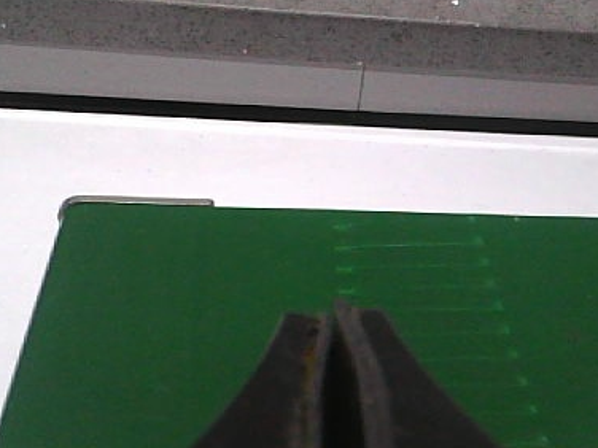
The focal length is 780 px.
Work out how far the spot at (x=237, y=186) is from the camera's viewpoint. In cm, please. 54.3 centimeters
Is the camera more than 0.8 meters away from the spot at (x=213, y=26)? No
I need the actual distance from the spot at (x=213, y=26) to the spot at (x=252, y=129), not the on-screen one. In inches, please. 3.4 inches
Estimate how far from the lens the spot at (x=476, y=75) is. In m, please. 0.576 meters
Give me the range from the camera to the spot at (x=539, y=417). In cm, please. 33.6 centimeters
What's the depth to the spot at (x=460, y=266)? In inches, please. 15.7 inches
